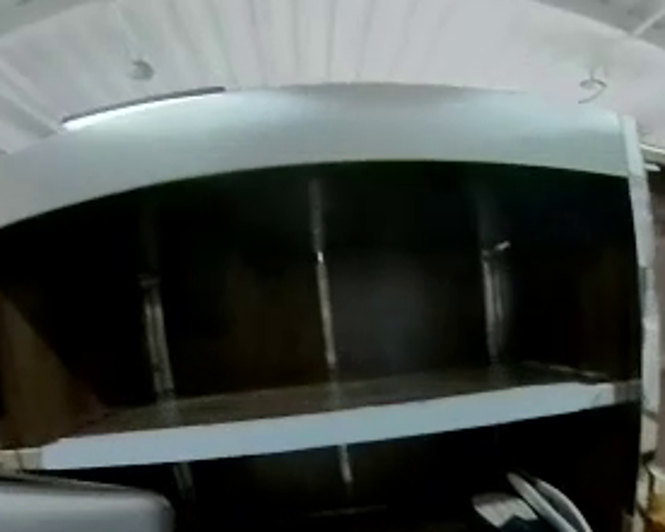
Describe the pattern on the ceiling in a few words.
Parallel ridges or lines
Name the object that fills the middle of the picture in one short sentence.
It is a shelving unit with a dark interior and pale edges.
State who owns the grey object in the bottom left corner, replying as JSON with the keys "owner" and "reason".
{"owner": null, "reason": "The photo doesn't show who owns it."}
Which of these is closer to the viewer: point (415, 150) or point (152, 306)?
point (415, 150)
